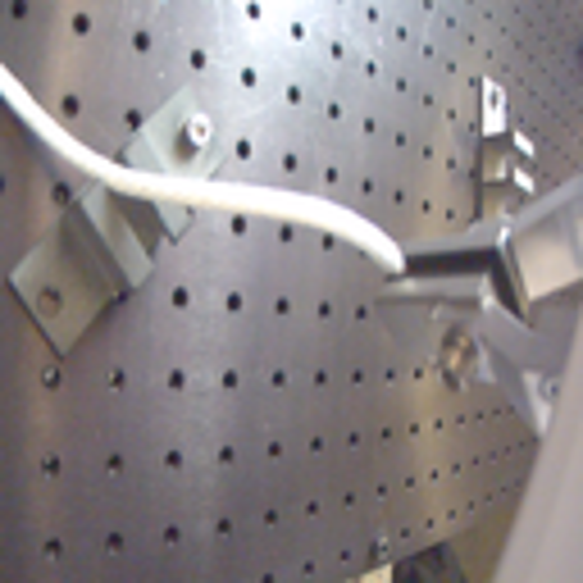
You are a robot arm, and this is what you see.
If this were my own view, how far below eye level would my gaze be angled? 54°
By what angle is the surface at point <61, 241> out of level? 1°
